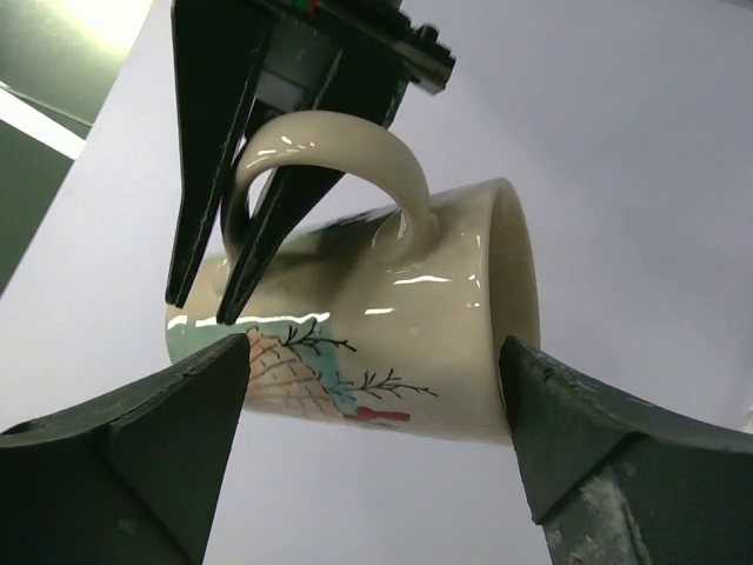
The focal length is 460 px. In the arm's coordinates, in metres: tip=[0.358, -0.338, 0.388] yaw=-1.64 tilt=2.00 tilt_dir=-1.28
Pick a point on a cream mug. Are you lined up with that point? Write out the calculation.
Cream mug: at (380, 314)
Spot straight below the gripper: (372, 346)
Gap right in the picture ≈ 0.004 m
Gap up in the picture ≈ -0.021 m (measured parallel to the ground, though from here the point appears above the landing spot)
Picture right, in the arm's axes = (cos(yaw), sin(yaw)) = (cos(-1.64), sin(-1.64)) = (-0.069, -0.998)
Picture up, in the arm's axes = (-sin(yaw), cos(yaw)) = (0.998, -0.069)
Move = gap right * picture right + gap up * picture up = 0.004 * (-0.069, -0.998) + (-0.021) * (0.998, -0.069) = (-0.021, -0.003) m
Target = tip + move = (0.358, -0.338) + (-0.021, -0.003) = (0.337, -0.341) m
Length of the move = sqrt((-0.021)^2 + (-0.003)^2) = 0.021 m
Lined up (within 0.02 m)? 0.021 >= 0.02, so no
